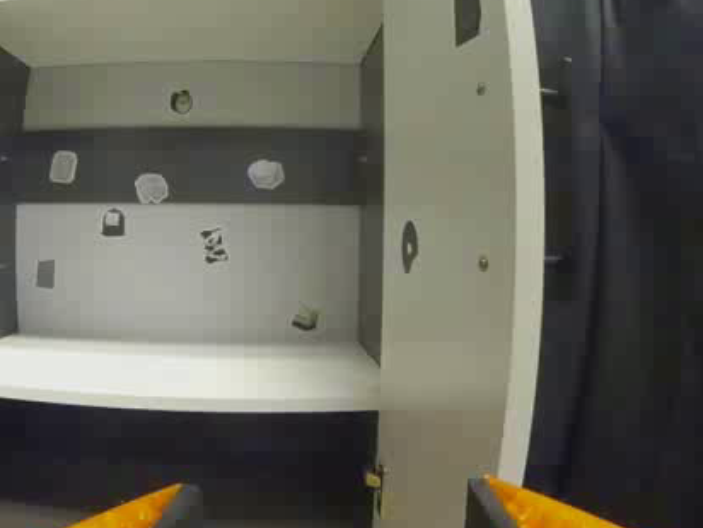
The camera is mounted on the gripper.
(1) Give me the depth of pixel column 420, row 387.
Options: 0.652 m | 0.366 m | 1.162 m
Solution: 0.366 m
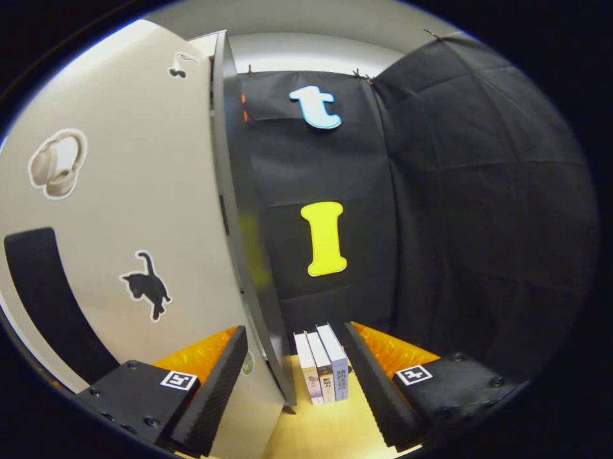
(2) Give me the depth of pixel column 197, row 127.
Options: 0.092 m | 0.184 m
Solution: 0.184 m
